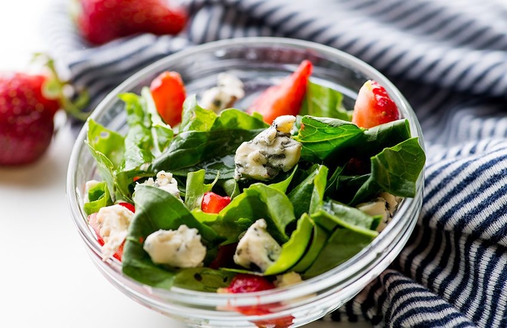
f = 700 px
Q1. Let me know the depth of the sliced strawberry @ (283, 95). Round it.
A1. 32 centimeters

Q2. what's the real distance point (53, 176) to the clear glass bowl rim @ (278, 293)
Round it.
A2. 18 centimeters

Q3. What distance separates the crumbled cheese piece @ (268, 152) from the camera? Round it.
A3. 26 centimeters

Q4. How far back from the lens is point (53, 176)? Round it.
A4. 37 centimeters

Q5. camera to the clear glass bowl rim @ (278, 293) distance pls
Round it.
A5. 23 centimeters

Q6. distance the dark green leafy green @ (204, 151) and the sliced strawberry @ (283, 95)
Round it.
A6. 6 centimeters

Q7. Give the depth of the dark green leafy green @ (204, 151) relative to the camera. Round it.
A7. 28 centimeters

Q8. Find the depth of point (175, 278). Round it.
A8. 24 centimeters

